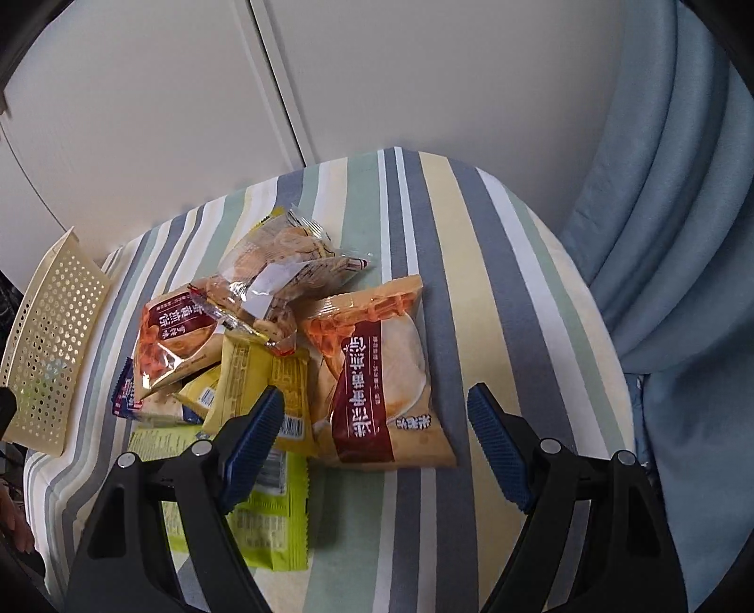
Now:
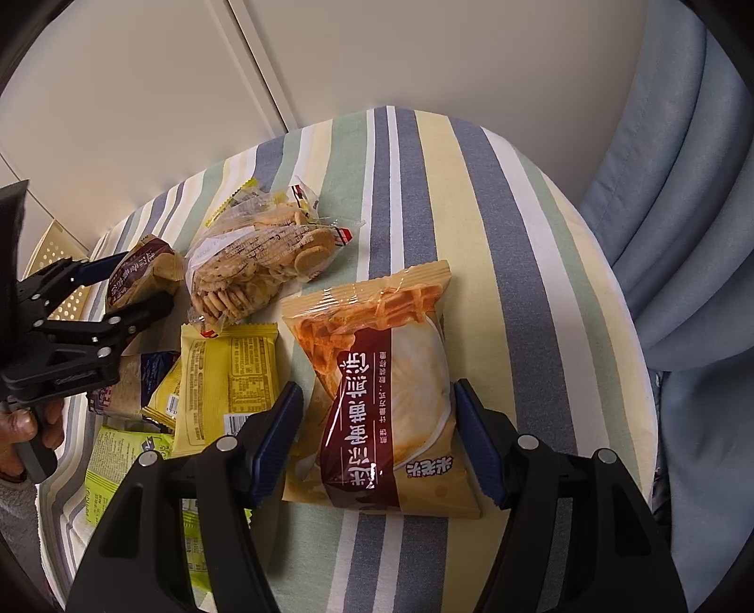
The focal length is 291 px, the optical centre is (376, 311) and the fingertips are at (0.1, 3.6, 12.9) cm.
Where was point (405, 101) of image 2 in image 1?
[410, 141]
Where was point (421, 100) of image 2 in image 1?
[423, 141]
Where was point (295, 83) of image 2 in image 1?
[315, 123]
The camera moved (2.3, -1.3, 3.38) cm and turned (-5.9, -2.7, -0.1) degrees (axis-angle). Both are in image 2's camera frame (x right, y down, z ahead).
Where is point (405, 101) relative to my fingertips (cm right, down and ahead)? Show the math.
In image 1: (410, 141)
Lens distortion: large, but it has little effect on this depth
Corrected for the turn = (410, 141) rotated by (5.9, 2.7, 0.1) degrees = (427, 97)
Disparity in x = 427 - 405 = 22 px
Pixels from centre = 427 - 376 = 51 px
Depth = (focal length · move right - pixels from centre · move ahead) / disparity = (291 · 2.3 - 51 · 3.38) / 22 = (669.3 - 172.38) / 22 = 496.92 / 22 = 22.6 cm
Right of the camera ≈ 2.8 cm
Down from the camera ≈ -20.3 cm
Offset = (right, down, depth) - fingertips = (2.8, -20.3, 22.6) - (0.1, 3.6, 12.9) = (2.7, -23.9, 9.7) cm
Between the fingers? no
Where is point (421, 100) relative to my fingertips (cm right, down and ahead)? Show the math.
In image 1: (423, 141)
Lens distortion: large, but it has little effect on this depth
Corrected for the turn = (423, 141) rotated by (5.9, 2.7, 0.1) degrees = (441, 96)
Disparity in x = 441 - 421 = 20 px
Pixels from centre = 441 - 376 = 65 px
Depth = (focal length · move right - pixels from centre · move ahead) / disparity = (291 · 2.3 - 65 · 3.38) / 20 = (669.3 - 219.7) / 20 = 449.6 / 20 = 22.5 cm
Right of the camera ≈ 4.3 cm
Down from the camera ≈ -20.4 cm
Offset = (right, down, depth) - fingertips = (4.3, -20.4, 22.5) - (0.1, 3.6, 12.9) = (4.2, -24.0, 9.6) cm
Between the fingers? no
